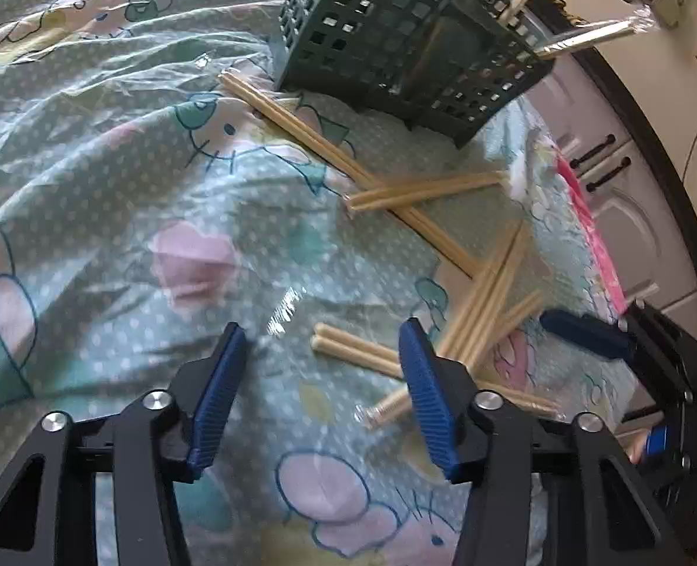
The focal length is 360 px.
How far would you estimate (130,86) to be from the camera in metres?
0.130

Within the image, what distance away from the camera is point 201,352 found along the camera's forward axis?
0.380ft

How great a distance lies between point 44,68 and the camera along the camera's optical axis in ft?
0.344

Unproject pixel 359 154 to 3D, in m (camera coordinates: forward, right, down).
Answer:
(0.200, 0.007, -0.074)

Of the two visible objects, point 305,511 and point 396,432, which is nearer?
point 305,511

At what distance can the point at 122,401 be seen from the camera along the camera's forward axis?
0.095m

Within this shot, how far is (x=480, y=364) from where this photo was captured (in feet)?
0.621

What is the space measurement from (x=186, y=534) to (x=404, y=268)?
0.155 metres

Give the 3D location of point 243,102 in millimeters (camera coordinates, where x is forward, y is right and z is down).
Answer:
(169, -54, -95)

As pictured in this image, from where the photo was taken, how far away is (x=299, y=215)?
159mm

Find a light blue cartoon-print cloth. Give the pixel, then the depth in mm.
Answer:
[53,136], 102 mm

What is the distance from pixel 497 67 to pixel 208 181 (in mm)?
207

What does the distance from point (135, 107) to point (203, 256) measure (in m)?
0.081

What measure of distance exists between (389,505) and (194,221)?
5.54 inches

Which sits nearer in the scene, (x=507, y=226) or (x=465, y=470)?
(x=465, y=470)

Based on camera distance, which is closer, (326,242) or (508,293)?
(326,242)

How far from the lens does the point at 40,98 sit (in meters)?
0.103

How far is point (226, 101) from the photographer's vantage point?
6.27 inches
